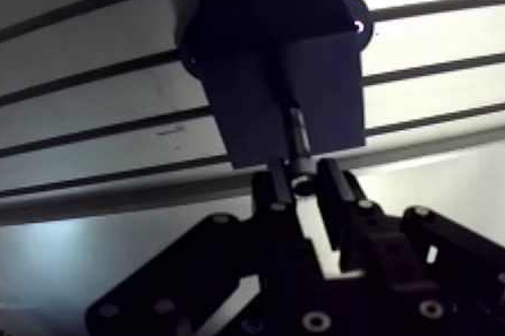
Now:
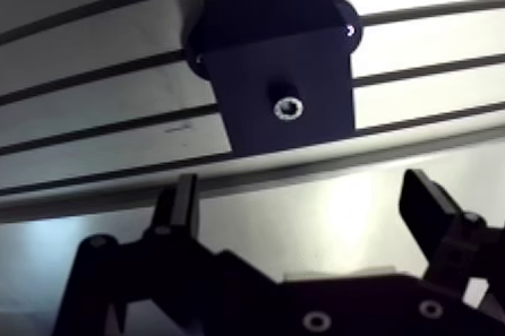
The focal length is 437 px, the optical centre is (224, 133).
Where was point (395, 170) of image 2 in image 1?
[403, 171]
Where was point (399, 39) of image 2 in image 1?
[408, 35]
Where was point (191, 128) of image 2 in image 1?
[185, 130]
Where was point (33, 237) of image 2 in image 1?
[31, 238]
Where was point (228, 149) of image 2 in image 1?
[223, 152]
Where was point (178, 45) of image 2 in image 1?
[172, 45]
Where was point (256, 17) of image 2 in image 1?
[250, 19]
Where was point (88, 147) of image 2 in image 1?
[79, 151]
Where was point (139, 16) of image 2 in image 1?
[124, 16]
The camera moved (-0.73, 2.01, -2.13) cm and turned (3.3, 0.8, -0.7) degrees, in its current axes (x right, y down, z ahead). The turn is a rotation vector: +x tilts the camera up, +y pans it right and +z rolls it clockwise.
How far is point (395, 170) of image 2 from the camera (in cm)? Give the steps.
In image 1: (403, 171)
Lens distortion: too large to triangulate
Estimated depth ≈ 35.5 cm
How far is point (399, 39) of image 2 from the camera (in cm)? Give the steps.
In image 1: (408, 35)
Lens distortion: too large to triangulate
Estimated depth ≈ 28.3 cm
